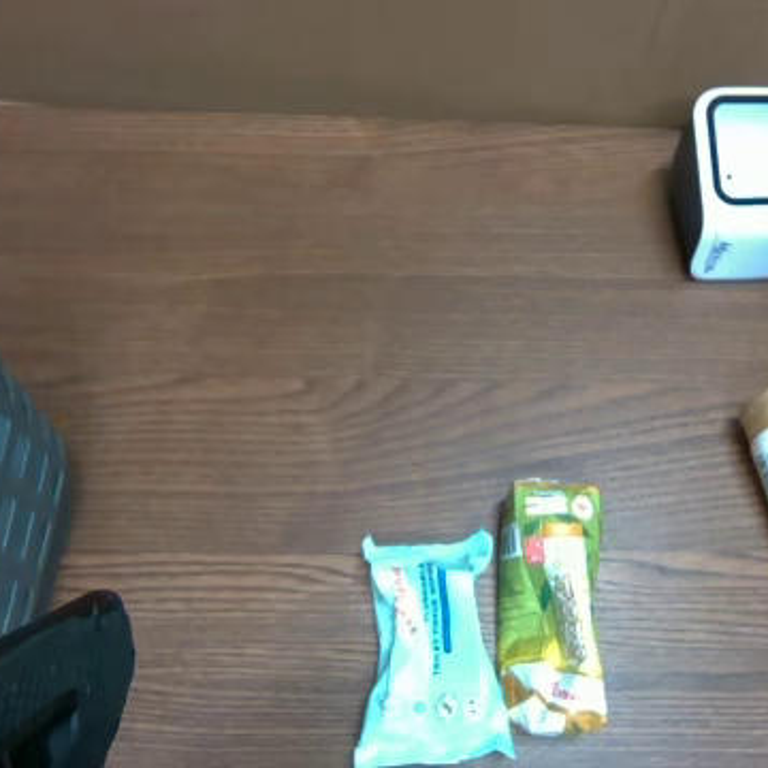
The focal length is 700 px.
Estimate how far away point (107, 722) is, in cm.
9.1
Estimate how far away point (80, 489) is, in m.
0.433
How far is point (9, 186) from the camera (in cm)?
53.1
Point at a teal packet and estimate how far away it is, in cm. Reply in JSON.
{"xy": [434, 724], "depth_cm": 36.6}
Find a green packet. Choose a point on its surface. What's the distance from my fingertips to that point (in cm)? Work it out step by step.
Where the fingertips would meet: at (476, 631), depth ≈ 9.5 cm
Green packet: at (553, 513), depth ≈ 39.9 cm
Forward = object depth - fingertip depth = 39.9 - 9.5 = 30.4 cm
Right of the fingertips ≈ 4.1 cm
Down from the fingertips ≈ 3.9 cm
Distance = sqrt(forward^2 + right^2 + down^2) = sqrt(30.4^2 + 4.1^2 + 3.9^2) = 30.9 cm
